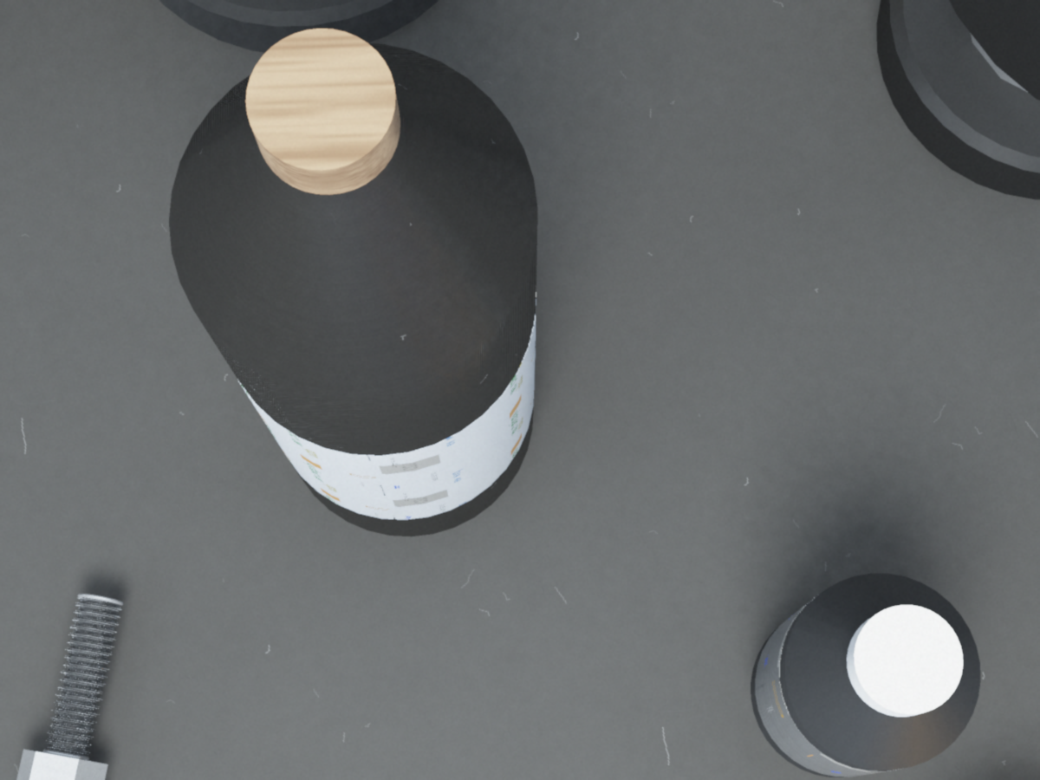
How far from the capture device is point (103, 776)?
0.666 metres

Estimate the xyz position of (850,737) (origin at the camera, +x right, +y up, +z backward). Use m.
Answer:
(0.096, -0.101, -0.580)

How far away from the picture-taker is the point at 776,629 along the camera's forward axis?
0.670 m

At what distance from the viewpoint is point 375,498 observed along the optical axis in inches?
24.29

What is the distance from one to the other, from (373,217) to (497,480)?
0.249 m

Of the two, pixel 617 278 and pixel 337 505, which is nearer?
pixel 337 505

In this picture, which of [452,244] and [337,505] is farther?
[337,505]

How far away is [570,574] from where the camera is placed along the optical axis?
27.29 inches

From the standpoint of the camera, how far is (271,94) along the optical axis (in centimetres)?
40.2

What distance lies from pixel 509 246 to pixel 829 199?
28.2 cm

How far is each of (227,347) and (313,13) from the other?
0.261 m

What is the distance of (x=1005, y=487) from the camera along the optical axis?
69.9cm

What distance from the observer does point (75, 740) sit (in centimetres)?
66.5

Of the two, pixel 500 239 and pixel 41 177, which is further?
pixel 41 177

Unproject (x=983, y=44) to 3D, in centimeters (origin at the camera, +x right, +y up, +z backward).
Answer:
(15.1, 11.2, -65.3)

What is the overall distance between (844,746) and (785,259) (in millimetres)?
201

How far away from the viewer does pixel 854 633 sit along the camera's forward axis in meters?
0.573
